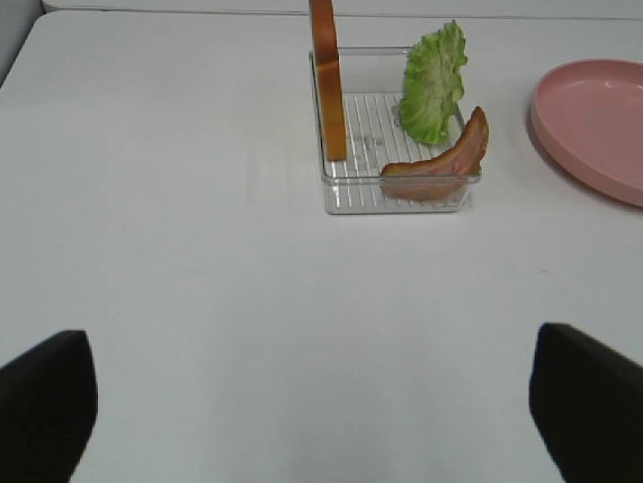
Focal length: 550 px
The camera sees point (x=168, y=135) at a depth of 539 mm.
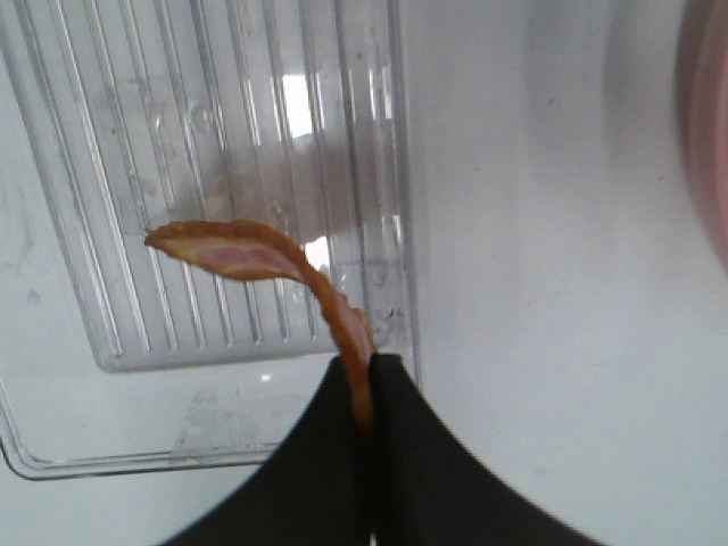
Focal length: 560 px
The camera sees point (x=619, y=239) at a depth of 202 mm.
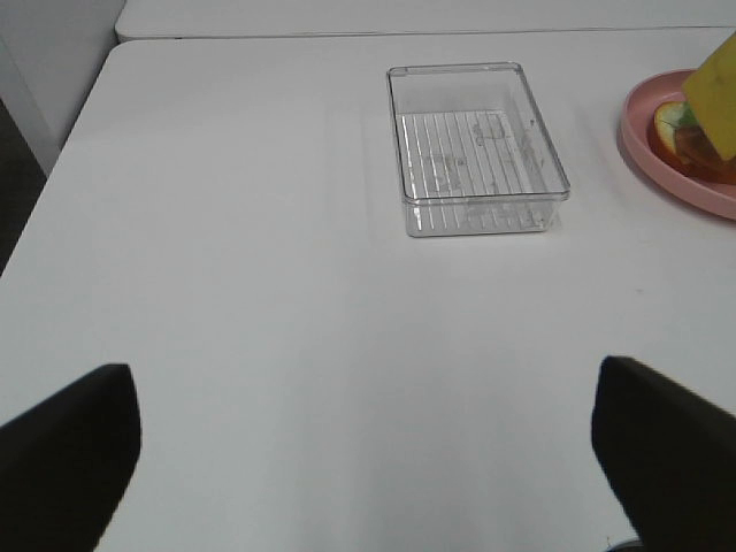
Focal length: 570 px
The camera sees point (x=535, y=432) at a depth of 368 mm.
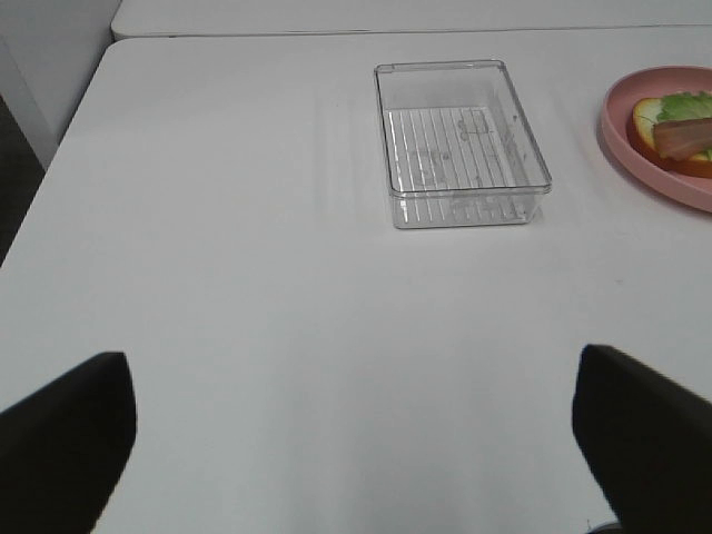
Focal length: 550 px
The camera sees point (x=398, y=139) at a depth of 564 mm.
